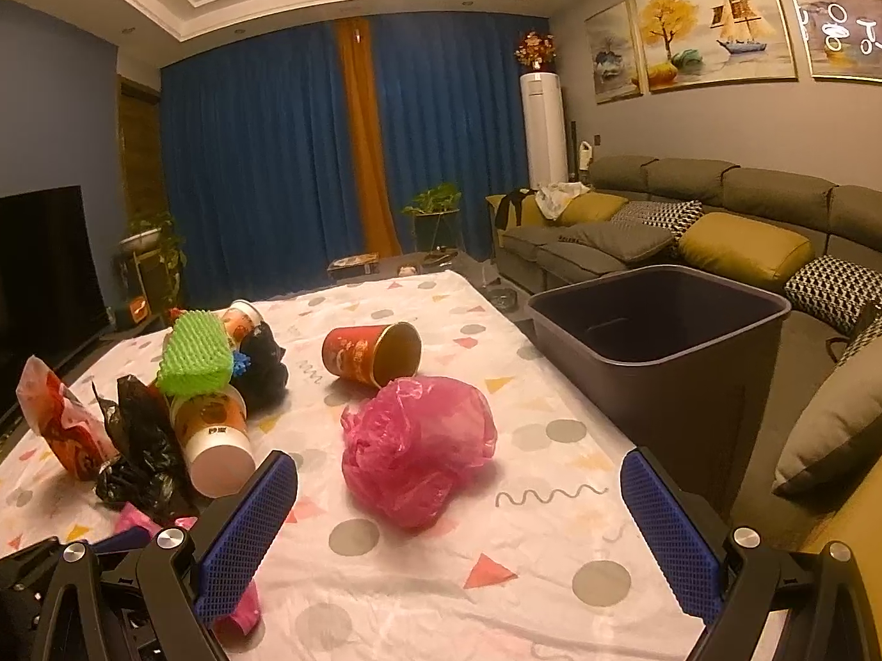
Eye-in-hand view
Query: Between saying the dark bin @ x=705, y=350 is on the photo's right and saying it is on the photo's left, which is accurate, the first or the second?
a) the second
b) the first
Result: b
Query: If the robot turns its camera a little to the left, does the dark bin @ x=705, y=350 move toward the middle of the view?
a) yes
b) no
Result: b
